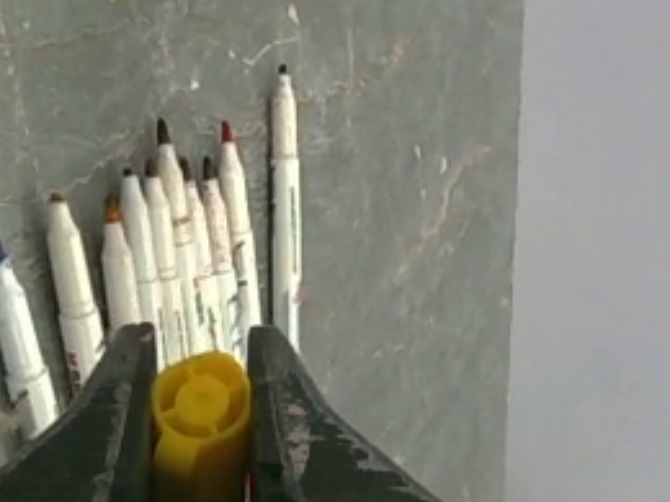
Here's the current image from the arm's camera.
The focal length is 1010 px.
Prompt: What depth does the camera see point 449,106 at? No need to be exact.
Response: About 56 cm

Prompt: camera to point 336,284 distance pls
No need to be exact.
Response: About 42 cm

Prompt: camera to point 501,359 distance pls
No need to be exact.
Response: About 71 cm

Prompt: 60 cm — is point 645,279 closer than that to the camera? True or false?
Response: False

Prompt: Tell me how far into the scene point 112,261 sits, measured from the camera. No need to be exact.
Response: About 26 cm

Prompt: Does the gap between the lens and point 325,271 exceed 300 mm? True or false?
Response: True

